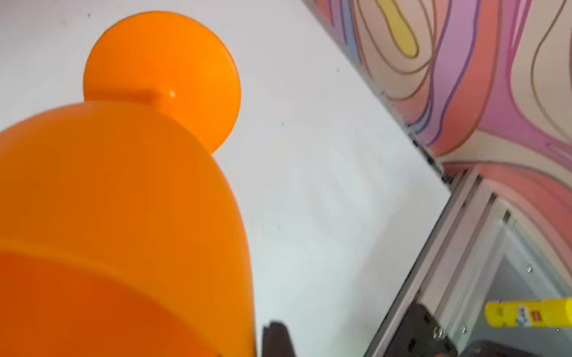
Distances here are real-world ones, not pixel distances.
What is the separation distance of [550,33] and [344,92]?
22.6cm

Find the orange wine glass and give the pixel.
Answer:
[31, 273]

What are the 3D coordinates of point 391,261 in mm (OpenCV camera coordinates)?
(114, 81, 568)

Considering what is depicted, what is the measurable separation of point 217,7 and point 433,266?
1.234 ft

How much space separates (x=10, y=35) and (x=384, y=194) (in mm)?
430

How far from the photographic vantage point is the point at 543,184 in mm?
639

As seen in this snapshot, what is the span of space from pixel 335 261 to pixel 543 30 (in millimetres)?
316

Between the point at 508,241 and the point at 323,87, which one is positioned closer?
the point at 323,87

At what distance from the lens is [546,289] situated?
700mm

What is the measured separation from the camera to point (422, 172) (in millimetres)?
630

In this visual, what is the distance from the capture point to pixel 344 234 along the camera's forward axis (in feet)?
1.782

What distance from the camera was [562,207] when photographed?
645 millimetres

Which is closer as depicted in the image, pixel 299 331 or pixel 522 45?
pixel 299 331

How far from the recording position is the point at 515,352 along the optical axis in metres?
0.425

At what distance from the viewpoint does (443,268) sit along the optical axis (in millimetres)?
605

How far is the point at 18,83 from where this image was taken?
0.393 m

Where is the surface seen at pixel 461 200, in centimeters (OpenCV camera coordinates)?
(22.2, 2.0, 65.2)

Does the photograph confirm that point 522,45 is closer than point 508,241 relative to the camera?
Yes
